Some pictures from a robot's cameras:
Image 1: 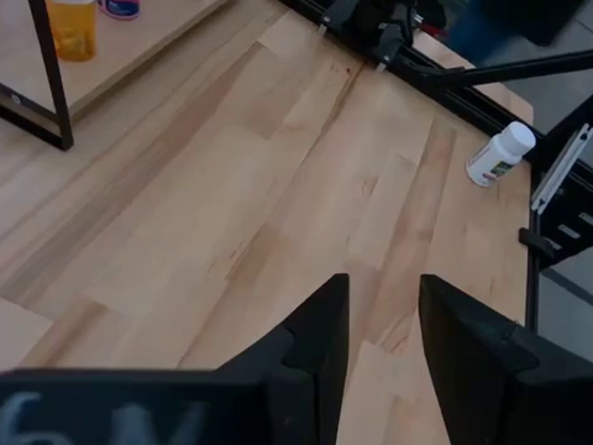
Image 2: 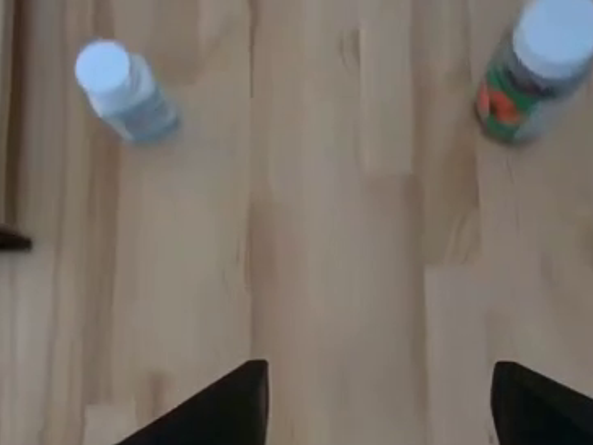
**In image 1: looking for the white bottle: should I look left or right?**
right

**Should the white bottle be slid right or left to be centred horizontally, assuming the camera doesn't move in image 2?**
right

